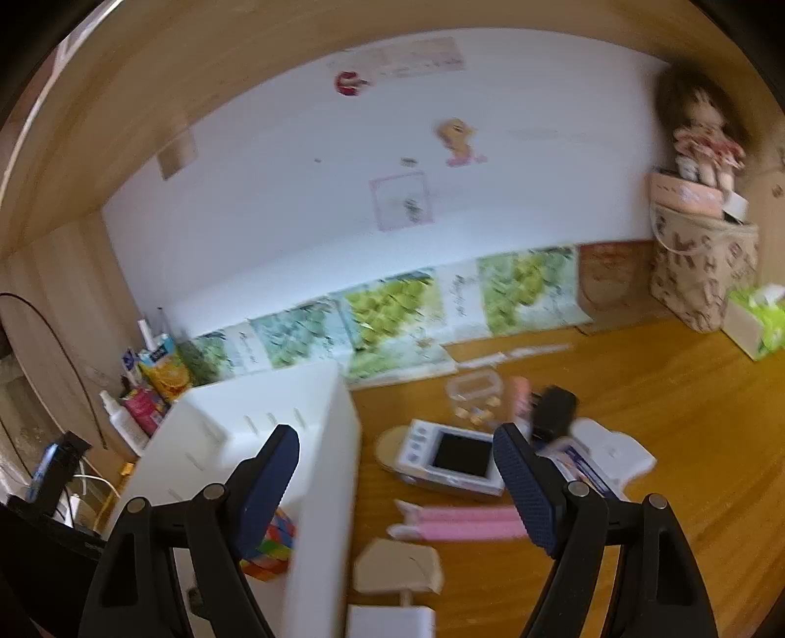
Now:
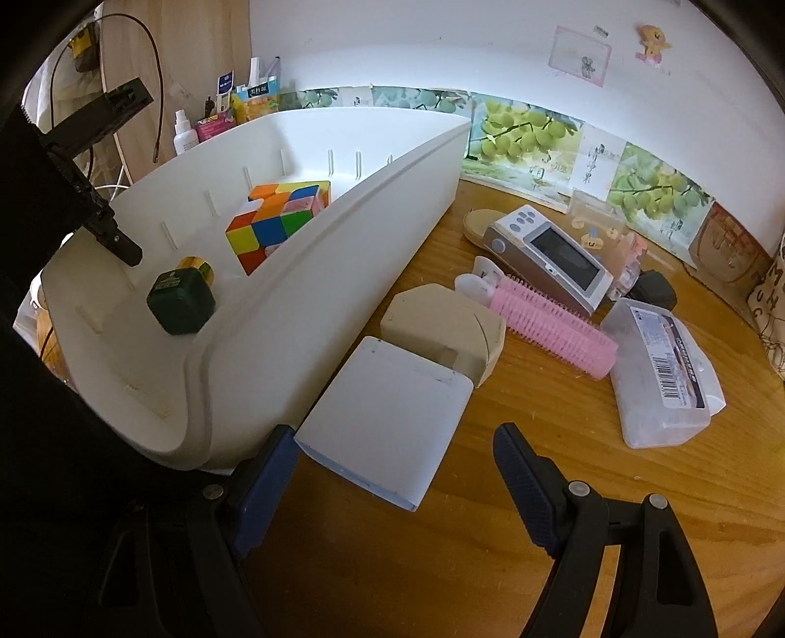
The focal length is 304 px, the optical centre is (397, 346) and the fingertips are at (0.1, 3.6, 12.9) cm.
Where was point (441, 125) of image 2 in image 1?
[324, 376]
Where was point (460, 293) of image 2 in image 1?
[396, 540]
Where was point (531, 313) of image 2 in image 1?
[452, 529]
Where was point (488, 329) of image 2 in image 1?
[424, 565]
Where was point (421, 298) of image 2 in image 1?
[372, 558]
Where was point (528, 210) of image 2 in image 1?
[418, 427]
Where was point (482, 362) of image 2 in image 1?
[429, 590]
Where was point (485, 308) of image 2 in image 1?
[418, 546]
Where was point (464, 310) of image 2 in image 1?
[403, 557]
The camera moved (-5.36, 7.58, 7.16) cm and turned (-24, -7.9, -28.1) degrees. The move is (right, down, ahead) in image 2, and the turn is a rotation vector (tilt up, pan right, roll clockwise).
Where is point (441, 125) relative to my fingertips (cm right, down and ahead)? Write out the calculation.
In image 1: (324, 376)
Lens distortion: too large to triangulate
Depth by eye ~ 22.2 cm
Right of the camera ~ 4.0 cm
Down from the camera ~ -20.3 cm
Offset = (right, down, depth) - fingertips = (4.0, -20.3, 22.2) - (0.1, 3.6, 12.9) = (3.9, -23.9, 9.3) cm
Between the fingers? no
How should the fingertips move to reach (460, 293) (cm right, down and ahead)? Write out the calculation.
In image 1: (396, 540)
Lens distortion: too large to triangulate
Depth by eye ~ 16.7 cm
Right of the camera ~ 3.6 cm
Down from the camera ~ -3.0 cm
Offset = (right, down, depth) - fingertips = (3.6, -3.0, 16.7) - (0.1, 3.6, 12.9) = (3.5, -6.6, 3.8) cm
Between the fingers? no
